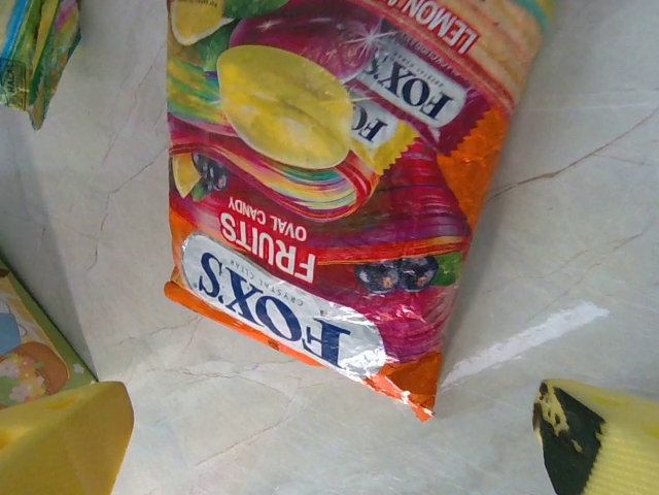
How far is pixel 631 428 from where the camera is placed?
67mm

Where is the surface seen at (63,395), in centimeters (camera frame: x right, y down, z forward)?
(-5.3, 3.0, 8.2)

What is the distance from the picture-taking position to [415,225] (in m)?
0.111

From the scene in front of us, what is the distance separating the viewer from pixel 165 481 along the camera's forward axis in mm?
292

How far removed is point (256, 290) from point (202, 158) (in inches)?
2.06

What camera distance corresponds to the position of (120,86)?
0.193m

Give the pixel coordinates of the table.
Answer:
(577, 206)

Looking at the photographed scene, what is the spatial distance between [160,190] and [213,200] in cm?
6.7

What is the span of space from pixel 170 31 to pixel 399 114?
0.304 ft

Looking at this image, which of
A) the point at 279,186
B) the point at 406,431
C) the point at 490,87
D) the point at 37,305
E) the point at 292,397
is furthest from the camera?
the point at 37,305

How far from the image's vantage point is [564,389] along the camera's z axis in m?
0.082

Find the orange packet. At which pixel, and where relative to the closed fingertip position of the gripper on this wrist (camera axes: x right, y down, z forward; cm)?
(330,186), offset (0.0, -5.3, 2.3)

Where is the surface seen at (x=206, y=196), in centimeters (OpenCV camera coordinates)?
(-4.5, -2.0, 15.2)

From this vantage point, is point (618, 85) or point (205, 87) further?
point (205, 87)

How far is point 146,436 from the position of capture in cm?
28.6

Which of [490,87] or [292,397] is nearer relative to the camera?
[490,87]

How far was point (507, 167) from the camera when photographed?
0.122 meters

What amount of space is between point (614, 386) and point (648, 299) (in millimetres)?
31

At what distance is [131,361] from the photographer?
0.867 feet
